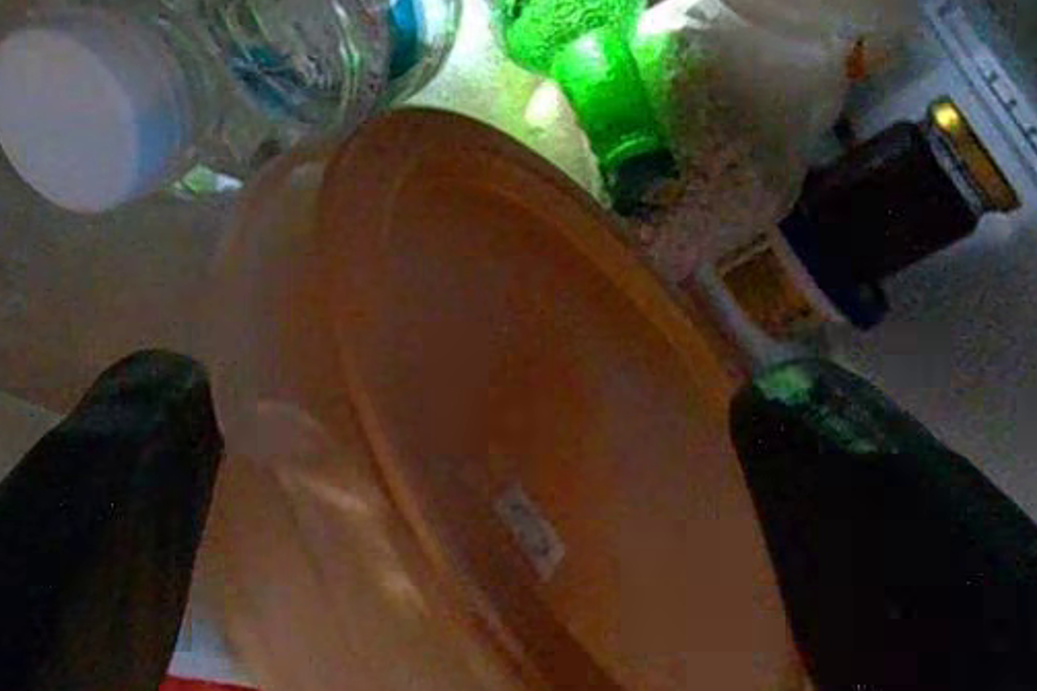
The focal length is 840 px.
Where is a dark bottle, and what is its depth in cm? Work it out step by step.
Pixel: (885, 199)
Edges: (847, 147), (933, 252)
Size in the image = sqrt((933 - 847)**2 + (252 - 147)**2) = 136 px
Physical size ~ 6.5 cm
Distance from the camera = focal length * physical size / size in the image = 840 * 6.5 / 136 = 40.1 cm
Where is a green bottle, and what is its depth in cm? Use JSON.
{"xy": [578, 15], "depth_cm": 32.8}
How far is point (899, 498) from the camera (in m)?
0.072
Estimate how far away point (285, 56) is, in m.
0.170
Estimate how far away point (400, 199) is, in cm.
13.5
